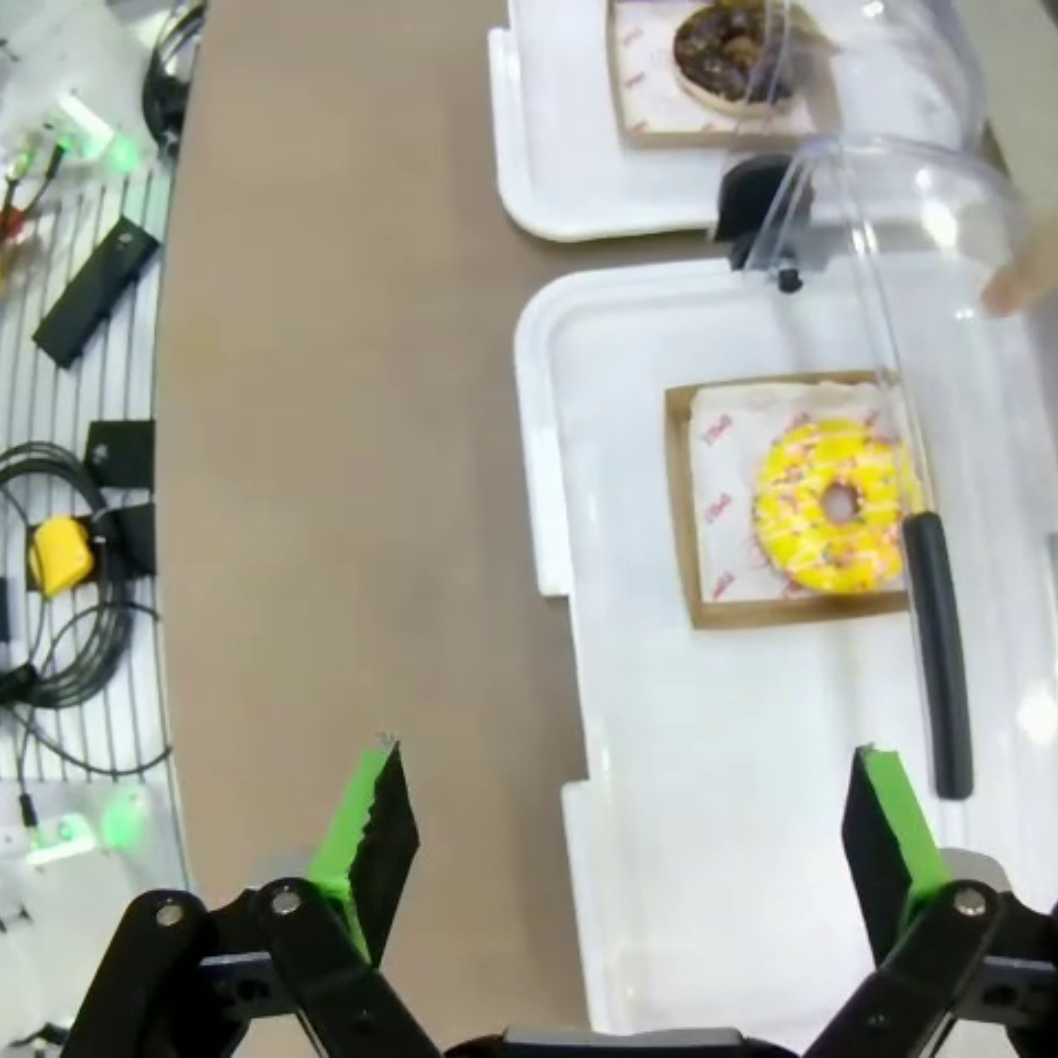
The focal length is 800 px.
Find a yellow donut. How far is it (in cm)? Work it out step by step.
Position in the image: (827, 508)
Opposite edges: (819, 589), (847, 421)
Apparent size = √((847 - 819)² + (589 - 421)²) = 170 px
Real size ≈ 9.2 cm
Depth = focal length · real size / apparent size = 800 · 9.2 / 170 = 43.3 cm
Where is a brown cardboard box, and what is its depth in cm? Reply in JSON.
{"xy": [823, 607], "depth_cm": 42.1}
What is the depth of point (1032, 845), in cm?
40.9
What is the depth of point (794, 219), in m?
0.384
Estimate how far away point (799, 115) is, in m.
0.457
